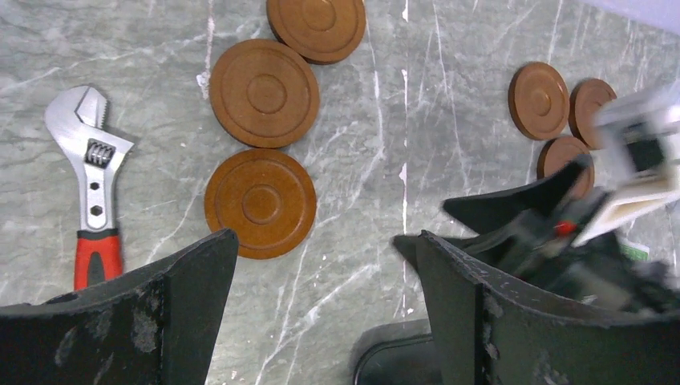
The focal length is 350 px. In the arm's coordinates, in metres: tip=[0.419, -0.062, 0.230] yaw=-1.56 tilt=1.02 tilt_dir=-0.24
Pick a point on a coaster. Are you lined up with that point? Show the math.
Coaster: at (260, 201)
Where the gripper would land if lowered vertically: (254, 228)
Gap right in the image ≈ 0.004 m
Gap up in the image ≈ 0.026 m
Image right, in the arm's axes = (cos(yaw), sin(yaw)) = (cos(-1.56), sin(-1.56)) = (0.011, -1.000)
Image up, in the arm's axes = (-sin(yaw), cos(yaw)) = (1.000, 0.011)
Move = gap right · image right + gap up · image up = 0.004 · (0.011, -1.000) + 0.026 · (1.000, 0.011) = (0.026, -0.004) m
Goal = tip + move = (0.419, -0.062) + (0.026, -0.004) = (0.445, -0.066) m
Length of the move = √(0.026² + (-0.004)²) = 0.026 m
Lined up (within 0.02 m)? 0.026 ≥ 0.02, so no
